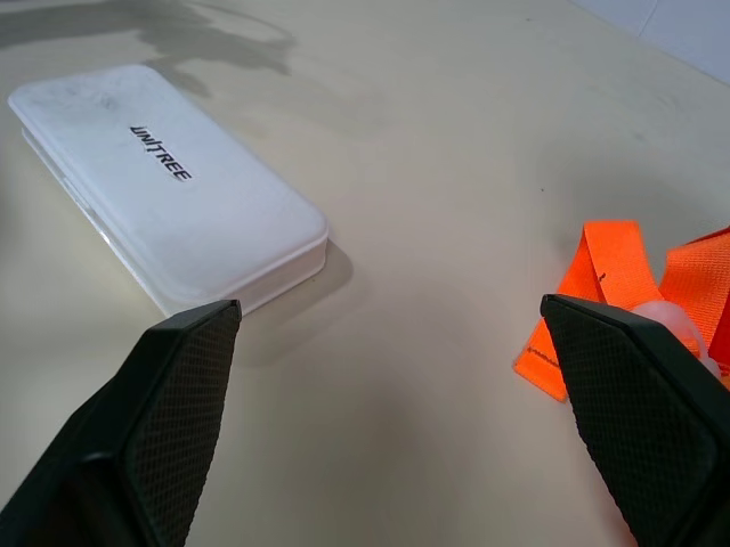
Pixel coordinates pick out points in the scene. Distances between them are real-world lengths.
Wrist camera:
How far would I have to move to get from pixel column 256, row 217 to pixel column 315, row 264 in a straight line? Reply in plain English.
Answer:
I'd say 1.4 inches.
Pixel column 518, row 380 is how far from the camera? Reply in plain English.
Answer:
Maybe 7.8 inches.
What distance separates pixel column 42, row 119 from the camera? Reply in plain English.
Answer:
Estimated at 8.6 inches.
